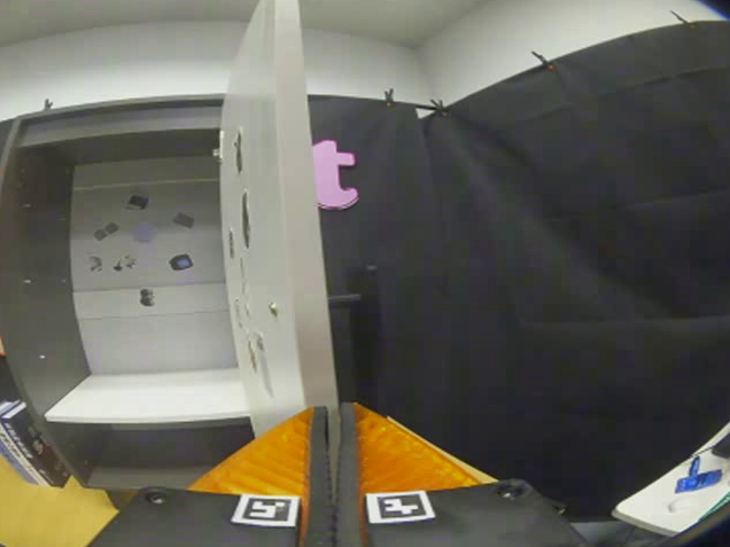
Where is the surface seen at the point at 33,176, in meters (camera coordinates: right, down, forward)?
(-0.636, -0.228, 0.495)

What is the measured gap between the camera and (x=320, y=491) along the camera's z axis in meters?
0.085

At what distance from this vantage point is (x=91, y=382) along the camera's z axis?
660mm

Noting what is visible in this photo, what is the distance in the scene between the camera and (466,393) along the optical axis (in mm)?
1371

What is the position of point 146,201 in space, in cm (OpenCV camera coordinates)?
(-53.6, -21.1, 80.2)

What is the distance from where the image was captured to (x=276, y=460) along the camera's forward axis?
102 mm

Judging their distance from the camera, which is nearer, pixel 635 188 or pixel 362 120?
pixel 635 188

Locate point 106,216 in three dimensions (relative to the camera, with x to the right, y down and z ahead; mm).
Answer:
(-627, -167, 753)

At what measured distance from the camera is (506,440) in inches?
48.88

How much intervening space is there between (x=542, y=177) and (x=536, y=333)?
617 millimetres

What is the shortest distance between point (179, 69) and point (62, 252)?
4.120ft

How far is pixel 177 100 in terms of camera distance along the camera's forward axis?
2.004ft

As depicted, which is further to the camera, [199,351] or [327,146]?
[327,146]

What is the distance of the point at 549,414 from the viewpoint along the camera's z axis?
1.140m

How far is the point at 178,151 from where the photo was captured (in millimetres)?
779

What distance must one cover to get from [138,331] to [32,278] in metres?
0.327

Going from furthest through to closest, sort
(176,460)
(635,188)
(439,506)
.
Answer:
1. (635,188)
2. (176,460)
3. (439,506)

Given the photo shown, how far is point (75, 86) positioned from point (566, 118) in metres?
2.015

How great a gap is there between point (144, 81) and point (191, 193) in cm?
101.9

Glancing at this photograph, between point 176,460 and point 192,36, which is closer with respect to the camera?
point 176,460

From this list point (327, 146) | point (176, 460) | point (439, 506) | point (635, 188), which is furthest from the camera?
point (327, 146)

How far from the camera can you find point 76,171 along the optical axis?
0.711m

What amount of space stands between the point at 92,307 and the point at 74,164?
0.419 meters
